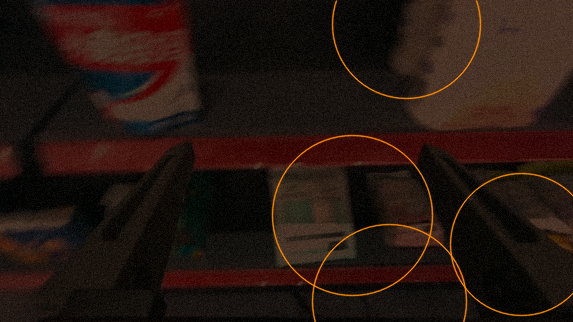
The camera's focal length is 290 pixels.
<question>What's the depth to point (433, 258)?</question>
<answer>25.4 inches</answer>
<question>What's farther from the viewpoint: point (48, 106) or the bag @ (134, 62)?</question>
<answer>point (48, 106)</answer>
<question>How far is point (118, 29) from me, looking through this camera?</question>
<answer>11.1 inches</answer>
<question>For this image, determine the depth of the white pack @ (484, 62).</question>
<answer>11.1 inches</answer>
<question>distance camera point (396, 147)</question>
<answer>13.9 inches</answer>
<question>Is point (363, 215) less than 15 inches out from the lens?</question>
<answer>no</answer>
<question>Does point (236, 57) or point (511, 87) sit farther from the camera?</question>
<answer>point (236, 57)</answer>
